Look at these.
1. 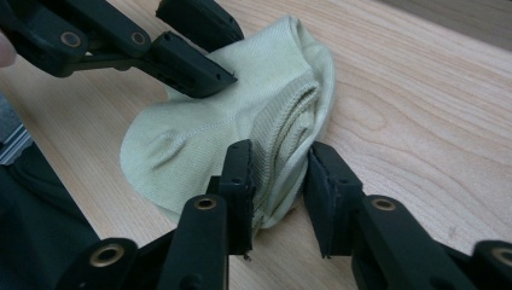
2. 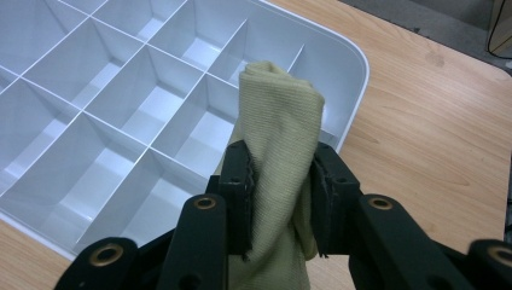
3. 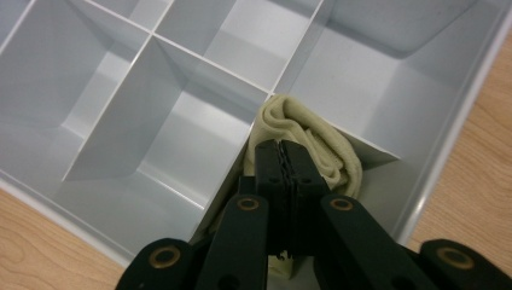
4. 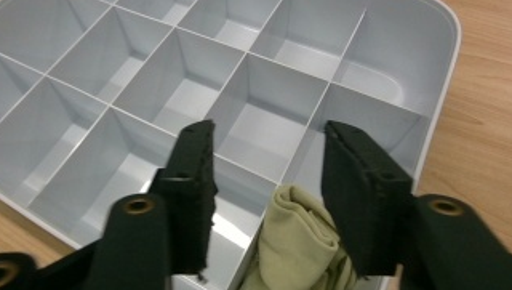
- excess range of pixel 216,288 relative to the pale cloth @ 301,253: 4 centimeters
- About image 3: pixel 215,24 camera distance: 17 centimeters
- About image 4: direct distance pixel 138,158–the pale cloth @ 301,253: 15 centimeters
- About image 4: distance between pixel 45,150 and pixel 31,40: 10 centimeters
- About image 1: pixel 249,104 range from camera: 11 centimeters
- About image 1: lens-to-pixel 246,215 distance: 7 centimeters
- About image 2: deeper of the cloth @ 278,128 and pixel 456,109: Pixel 456,109
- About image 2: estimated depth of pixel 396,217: 6 centimeters
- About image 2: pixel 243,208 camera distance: 8 centimeters
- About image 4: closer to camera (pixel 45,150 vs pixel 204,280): Pixel 204,280
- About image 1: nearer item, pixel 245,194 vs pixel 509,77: Pixel 245,194
